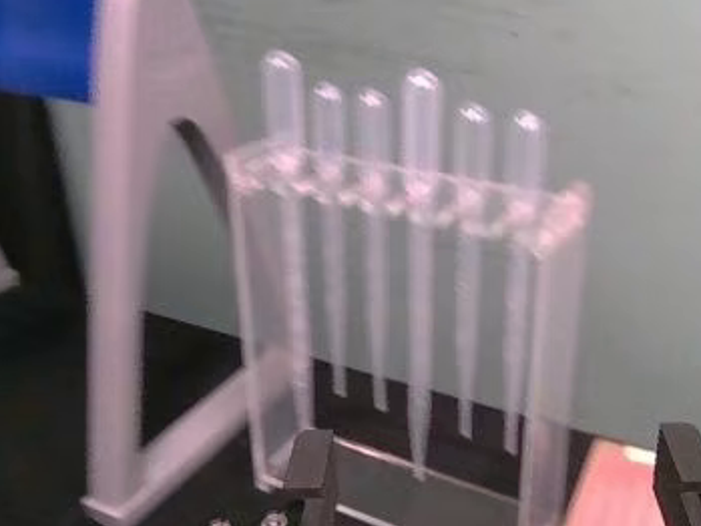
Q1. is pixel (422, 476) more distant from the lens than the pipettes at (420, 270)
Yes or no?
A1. Yes.

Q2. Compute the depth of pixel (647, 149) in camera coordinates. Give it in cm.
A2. 66.1 centimetres.

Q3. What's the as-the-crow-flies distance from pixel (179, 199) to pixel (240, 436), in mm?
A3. 545 millimetres.

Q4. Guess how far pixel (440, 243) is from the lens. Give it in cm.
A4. 81.6 centimetres.

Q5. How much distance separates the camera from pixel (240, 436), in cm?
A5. 48.0 centimetres.

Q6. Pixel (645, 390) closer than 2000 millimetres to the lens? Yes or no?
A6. Yes.

